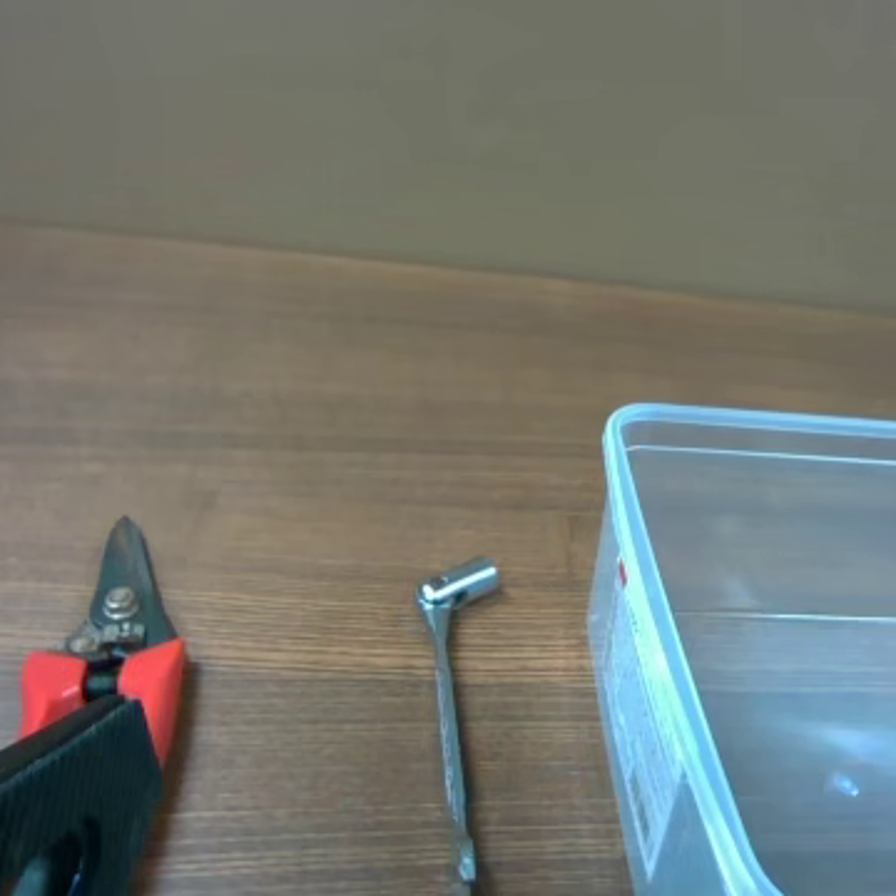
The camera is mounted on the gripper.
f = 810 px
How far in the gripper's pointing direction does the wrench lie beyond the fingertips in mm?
199 millimeters along the approach axis.

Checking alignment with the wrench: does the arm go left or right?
That's left.

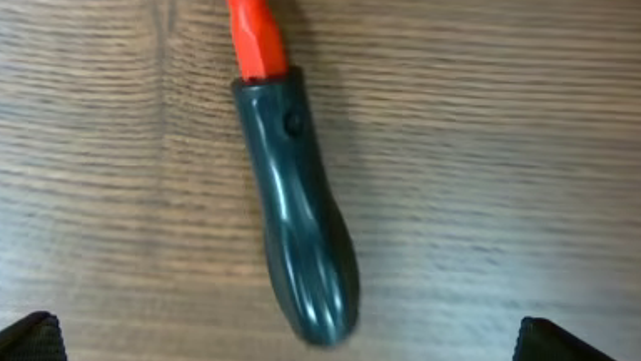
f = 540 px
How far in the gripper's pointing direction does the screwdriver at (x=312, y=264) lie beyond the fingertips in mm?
38 millimeters along the approach axis.

